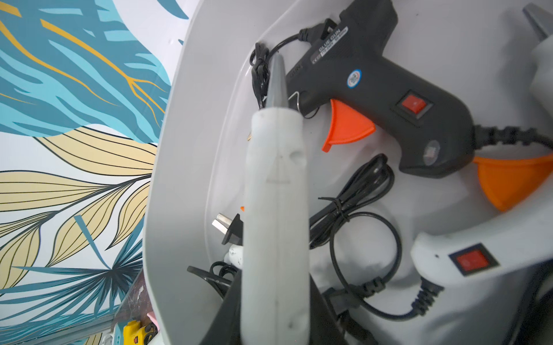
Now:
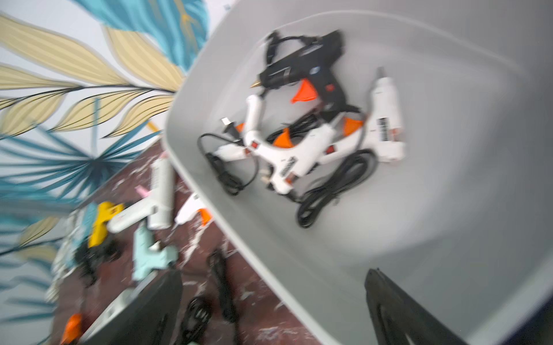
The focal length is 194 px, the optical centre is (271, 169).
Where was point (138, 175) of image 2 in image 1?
hidden
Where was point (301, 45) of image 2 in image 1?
[306, 45]
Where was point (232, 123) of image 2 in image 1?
[234, 222]
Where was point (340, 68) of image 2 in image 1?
[401, 55]
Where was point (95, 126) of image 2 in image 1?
[92, 243]
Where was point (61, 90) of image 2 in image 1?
[33, 226]
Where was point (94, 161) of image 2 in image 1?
[111, 271]
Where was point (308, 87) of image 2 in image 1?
[348, 113]
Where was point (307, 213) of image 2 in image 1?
out of view
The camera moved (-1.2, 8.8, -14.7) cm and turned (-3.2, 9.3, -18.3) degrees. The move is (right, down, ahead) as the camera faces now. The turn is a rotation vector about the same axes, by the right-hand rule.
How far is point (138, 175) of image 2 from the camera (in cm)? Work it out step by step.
Match in image 1: hidden, so can't triangulate
Estimated depth ~ 52.8 cm
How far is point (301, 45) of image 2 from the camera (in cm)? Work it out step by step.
Match in image 1: (306, 45)
Lens distortion: small, but non-square pixels can throw off triangulation
Estimated depth ~ 36.2 cm
